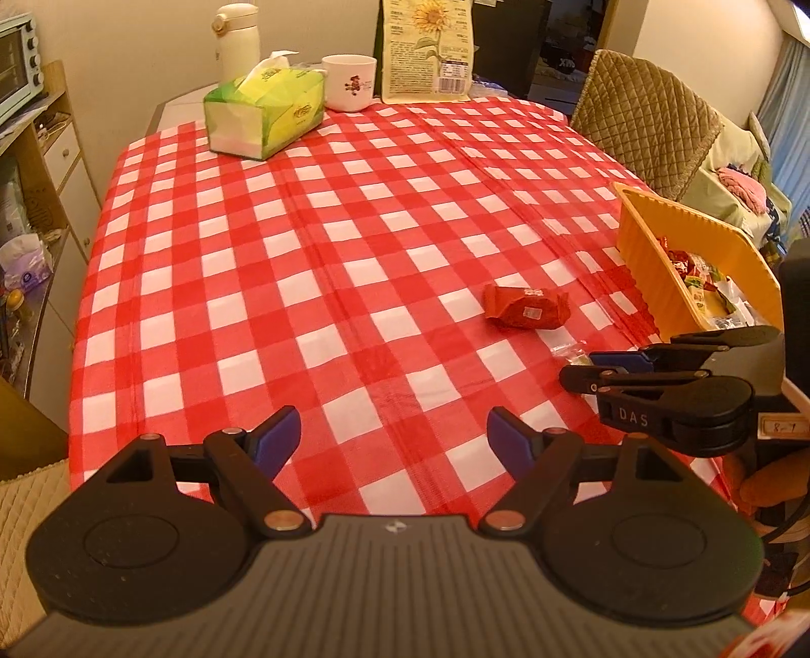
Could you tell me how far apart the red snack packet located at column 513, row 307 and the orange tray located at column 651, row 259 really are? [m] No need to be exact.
0.17m
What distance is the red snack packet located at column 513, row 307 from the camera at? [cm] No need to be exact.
26cm
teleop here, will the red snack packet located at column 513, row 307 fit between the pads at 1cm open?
no
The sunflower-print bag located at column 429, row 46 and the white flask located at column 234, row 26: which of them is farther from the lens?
the sunflower-print bag
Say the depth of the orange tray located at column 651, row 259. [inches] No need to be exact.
11in
